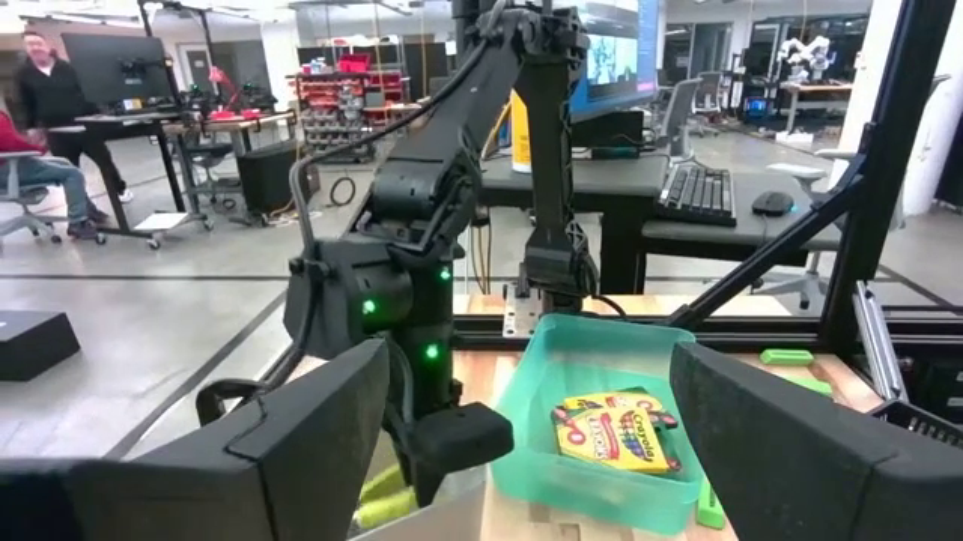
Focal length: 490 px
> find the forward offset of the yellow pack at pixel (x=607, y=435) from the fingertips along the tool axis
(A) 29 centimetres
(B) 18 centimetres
(A)
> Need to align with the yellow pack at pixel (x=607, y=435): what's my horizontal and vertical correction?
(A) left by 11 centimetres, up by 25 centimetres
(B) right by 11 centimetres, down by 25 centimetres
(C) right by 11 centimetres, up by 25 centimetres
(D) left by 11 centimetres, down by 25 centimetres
(B)
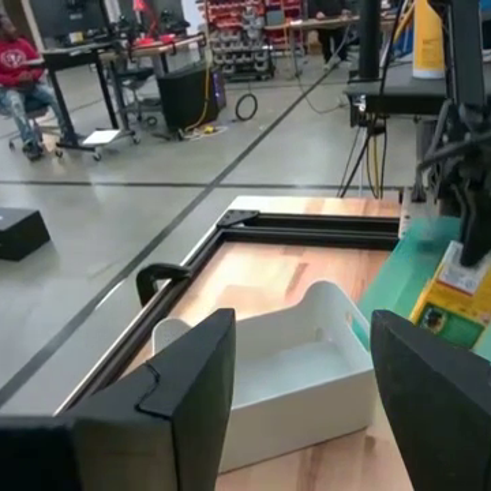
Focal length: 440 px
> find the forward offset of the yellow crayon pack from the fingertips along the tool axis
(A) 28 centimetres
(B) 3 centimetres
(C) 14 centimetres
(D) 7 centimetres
(A)
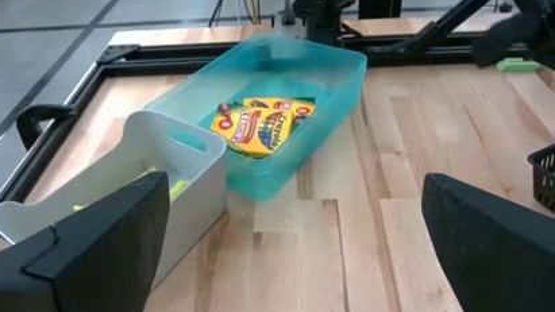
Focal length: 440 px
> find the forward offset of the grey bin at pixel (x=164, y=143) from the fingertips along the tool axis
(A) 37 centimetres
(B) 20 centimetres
(A)
